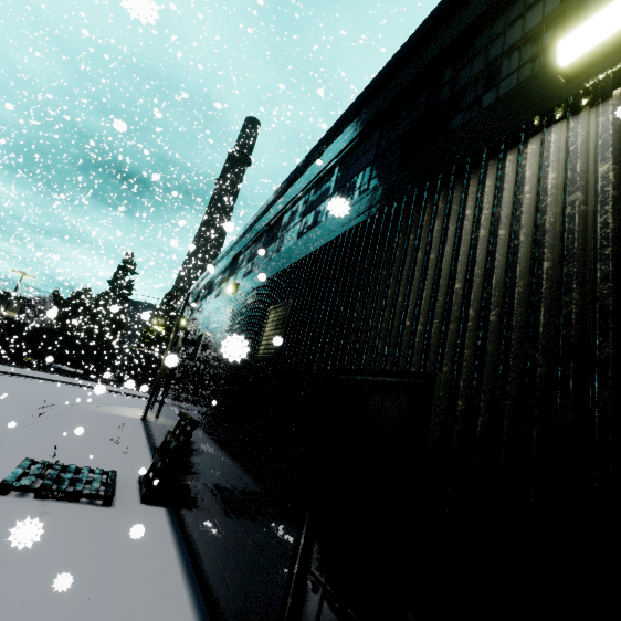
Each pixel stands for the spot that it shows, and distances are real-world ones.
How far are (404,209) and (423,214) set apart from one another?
14.7 inches

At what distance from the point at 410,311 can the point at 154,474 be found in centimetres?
834

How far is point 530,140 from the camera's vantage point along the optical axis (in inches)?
102

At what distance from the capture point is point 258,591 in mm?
3805

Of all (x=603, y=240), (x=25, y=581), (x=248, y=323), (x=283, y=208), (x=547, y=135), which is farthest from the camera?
(x=283, y=208)

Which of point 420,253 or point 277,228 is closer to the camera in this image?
point 420,253

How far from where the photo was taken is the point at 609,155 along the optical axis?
2.05 meters

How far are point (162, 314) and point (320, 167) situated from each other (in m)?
52.9

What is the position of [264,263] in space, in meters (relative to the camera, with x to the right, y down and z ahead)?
(-1.16, -1.21, 8.90)

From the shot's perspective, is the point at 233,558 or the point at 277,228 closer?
the point at 233,558

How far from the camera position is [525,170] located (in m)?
2.54

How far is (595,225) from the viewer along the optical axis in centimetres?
199

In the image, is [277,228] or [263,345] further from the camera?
[277,228]

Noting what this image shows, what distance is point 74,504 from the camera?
22.7 feet

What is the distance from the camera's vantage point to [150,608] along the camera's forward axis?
4502 millimetres

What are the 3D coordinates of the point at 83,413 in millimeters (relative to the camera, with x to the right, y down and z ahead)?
(-10986, 4947, 17256)

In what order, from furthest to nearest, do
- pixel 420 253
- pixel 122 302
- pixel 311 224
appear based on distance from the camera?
pixel 122 302 → pixel 311 224 → pixel 420 253

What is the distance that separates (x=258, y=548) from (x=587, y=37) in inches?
213

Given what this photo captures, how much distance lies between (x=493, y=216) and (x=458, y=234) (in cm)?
32

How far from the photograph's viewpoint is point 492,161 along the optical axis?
2.86 m

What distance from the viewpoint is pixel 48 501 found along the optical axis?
6791 mm

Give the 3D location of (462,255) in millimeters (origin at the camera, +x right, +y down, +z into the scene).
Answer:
(1214, -445, 2811)

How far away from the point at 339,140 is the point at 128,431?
49.8 feet
